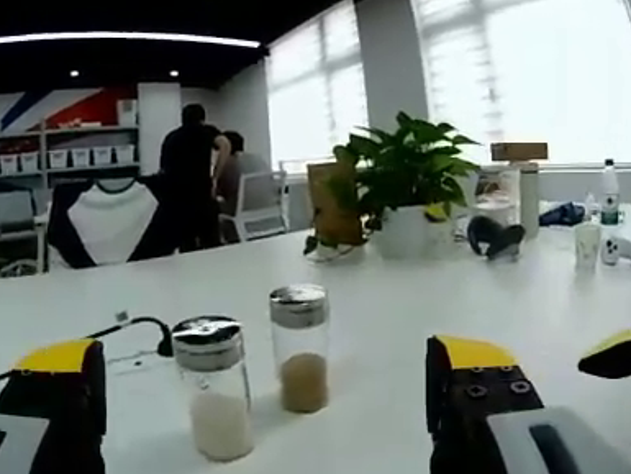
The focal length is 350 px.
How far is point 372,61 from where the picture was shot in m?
2.741

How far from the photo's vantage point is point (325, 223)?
1.054 m

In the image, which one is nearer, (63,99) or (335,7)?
(335,7)

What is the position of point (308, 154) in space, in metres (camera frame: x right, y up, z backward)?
(-0.065, 0.901, -3.734)

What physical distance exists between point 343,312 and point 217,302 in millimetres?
236

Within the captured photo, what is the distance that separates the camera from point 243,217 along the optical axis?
96.59 inches

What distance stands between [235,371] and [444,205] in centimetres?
76.1

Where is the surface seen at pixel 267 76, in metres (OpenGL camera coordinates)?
(-0.582, 2.069, -4.085)

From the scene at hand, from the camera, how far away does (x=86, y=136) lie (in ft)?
12.658

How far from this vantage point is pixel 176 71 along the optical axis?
4573 millimetres

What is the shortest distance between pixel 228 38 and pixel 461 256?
369.2 cm

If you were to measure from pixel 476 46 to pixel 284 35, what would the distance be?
2.495 m

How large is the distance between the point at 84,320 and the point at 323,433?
45.8 centimetres

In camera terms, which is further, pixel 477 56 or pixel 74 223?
pixel 477 56

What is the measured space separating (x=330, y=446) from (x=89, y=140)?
5019 millimetres

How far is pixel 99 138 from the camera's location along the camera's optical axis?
397.9 cm

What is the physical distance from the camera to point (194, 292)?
67.6 cm

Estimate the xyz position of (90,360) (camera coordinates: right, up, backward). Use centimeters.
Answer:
(-7.0, -4.3, -9.0)

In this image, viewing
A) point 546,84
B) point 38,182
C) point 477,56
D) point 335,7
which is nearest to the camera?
point 546,84

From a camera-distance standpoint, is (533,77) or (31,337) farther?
(533,77)

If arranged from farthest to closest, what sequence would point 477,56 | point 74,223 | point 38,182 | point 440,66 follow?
1. point 38,182
2. point 440,66
3. point 477,56
4. point 74,223

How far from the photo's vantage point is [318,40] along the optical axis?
3242mm

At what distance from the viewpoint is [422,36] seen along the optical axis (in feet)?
7.630
